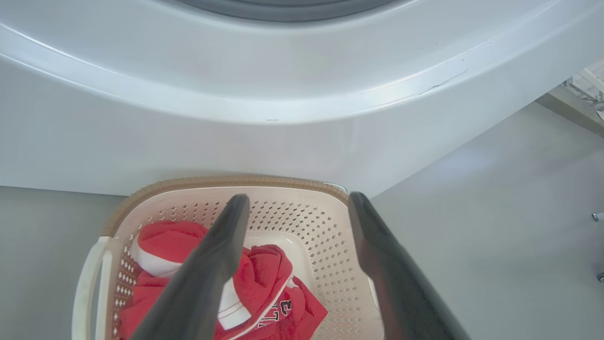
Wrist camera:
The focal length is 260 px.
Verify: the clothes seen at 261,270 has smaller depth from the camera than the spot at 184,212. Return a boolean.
True
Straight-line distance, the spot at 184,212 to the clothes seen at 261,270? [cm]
I'd say 13.2 centimeters.
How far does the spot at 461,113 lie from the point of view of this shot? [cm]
Depth: 26.6 centimeters.
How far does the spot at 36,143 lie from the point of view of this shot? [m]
Looks like 0.238 meters.
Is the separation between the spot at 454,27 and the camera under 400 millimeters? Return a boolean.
True
